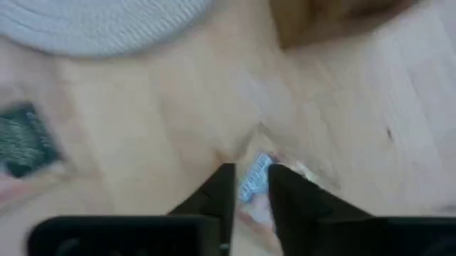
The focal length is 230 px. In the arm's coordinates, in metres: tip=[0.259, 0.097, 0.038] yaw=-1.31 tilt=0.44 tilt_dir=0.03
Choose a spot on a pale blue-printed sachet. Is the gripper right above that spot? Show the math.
Pale blue-printed sachet: pixel (254, 174)
Spot straight below the gripper: (236, 160)
Error right in the image ≈ 0.013 m
Error up in the image ≈ -0.010 m
Image right, in the arm's axes = (cos(yaw), sin(yaw)) = (cos(-1.31), sin(-1.31)) = (0.258, -0.966)
Image up, in the arm's axes = (-sin(yaw), cos(yaw)) = (0.966, 0.258)
Move = error right × image right + error up × image up = 0.013 × (0.258, -0.966) + (-0.010) × (0.966, 0.258) = (-0.006, -0.015) m
Goal = tip + move = (0.259, 0.097) + (-0.006, -0.015) = (0.253, 0.082) m
Length of the move = √((-0.006)² + (-0.015)²) = 0.016 m
Lined up (within 0.02 m)? 0.016 < 0.02, so yes
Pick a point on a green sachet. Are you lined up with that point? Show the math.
Green sachet: pixel (26, 139)
Spot straight below the gripper: (236, 160)
Error right in the image ≈ -0.132 m
Error up in the image ≈ 0.013 m
Image right, in the arm's axes = (cos(yaw), sin(yaw)) = (cos(-1.31), sin(-1.31)) = (0.258, -0.966)
Image up, in the arm's axes = (-sin(yaw), cos(yaw)) = (0.966, 0.258)
Move = error right × image right + error up × image up = -0.132 × (0.258, -0.966) + 0.013 × (0.966, 0.258) = (-0.021, 0.131) m
Goal = tip + move = (0.259, 0.097) + (-0.021, 0.131) = (0.238, 0.228) m
Length of the move = √((-0.021)² + 0.131²) = 0.133 m
Lined up (within 0.02 m)? 0.133 ≥ 0.02, so no
